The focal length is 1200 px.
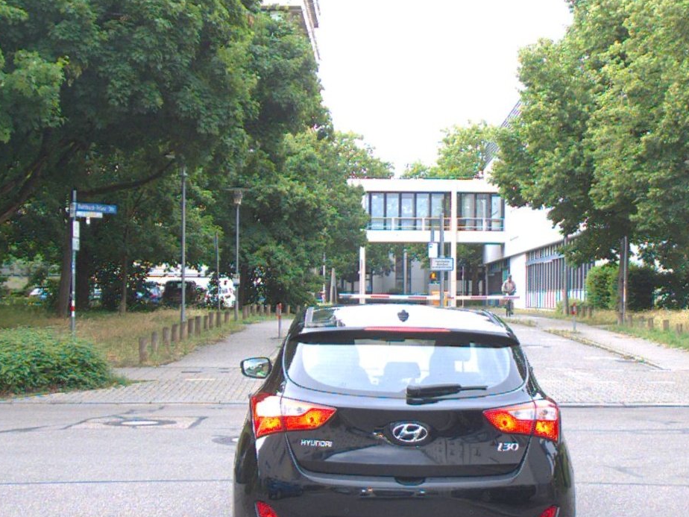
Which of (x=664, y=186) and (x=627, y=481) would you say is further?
(x=664, y=186)

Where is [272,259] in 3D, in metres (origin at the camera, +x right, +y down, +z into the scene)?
(-2.97, 0.03, 50.19)

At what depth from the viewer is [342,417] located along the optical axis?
228 inches

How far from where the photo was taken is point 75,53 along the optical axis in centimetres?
2248

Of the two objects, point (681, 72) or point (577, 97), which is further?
point (577, 97)

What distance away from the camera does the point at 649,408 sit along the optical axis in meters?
16.8

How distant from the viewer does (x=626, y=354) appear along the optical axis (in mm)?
26740

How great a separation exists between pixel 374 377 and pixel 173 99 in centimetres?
1783

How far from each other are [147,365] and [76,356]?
4.13 metres

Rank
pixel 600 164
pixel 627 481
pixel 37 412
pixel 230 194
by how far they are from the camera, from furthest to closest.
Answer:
1. pixel 230 194
2. pixel 600 164
3. pixel 37 412
4. pixel 627 481

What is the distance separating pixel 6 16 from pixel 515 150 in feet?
90.7

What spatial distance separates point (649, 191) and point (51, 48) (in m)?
20.4

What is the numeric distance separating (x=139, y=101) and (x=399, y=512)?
61.4 feet

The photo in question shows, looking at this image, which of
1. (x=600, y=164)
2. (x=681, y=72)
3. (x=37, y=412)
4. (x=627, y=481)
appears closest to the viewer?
(x=627, y=481)

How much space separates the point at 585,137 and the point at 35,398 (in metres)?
28.4

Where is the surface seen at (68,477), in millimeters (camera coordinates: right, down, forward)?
(-2370, 1791, 10406)

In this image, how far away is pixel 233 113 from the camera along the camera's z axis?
2479 centimetres

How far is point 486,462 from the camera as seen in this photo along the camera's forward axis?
567 centimetres

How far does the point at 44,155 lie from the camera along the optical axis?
28.5 m

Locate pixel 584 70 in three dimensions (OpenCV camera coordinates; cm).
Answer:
(881, -655, 4395)

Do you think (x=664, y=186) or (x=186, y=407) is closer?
(x=186, y=407)

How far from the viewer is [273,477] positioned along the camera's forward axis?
571cm

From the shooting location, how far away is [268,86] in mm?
30028
